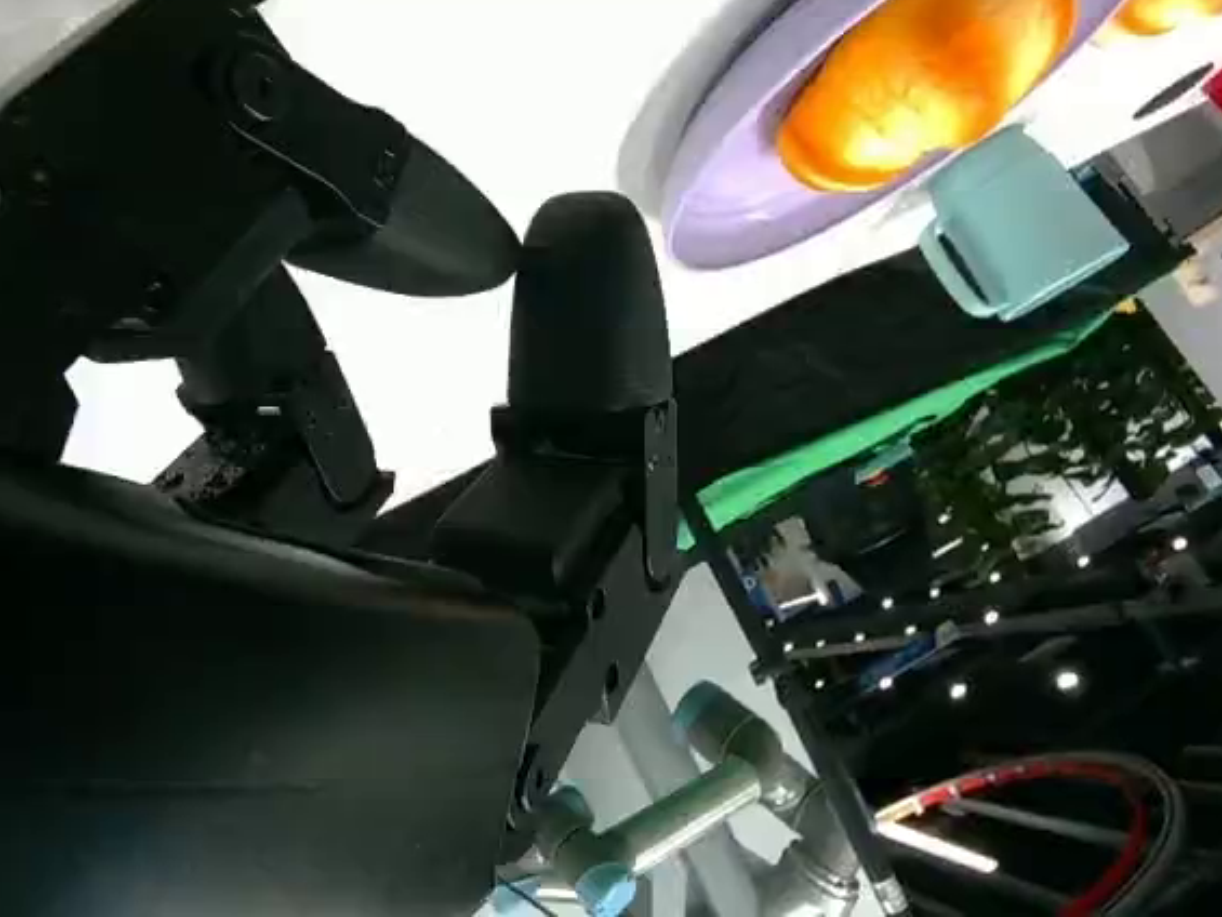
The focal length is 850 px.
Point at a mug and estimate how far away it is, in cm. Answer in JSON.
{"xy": [1013, 228], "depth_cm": 48.1}
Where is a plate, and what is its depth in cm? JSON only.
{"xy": [723, 204], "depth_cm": 35.6}
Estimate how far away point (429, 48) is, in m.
0.195
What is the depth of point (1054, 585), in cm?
435.6
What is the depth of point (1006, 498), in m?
4.006
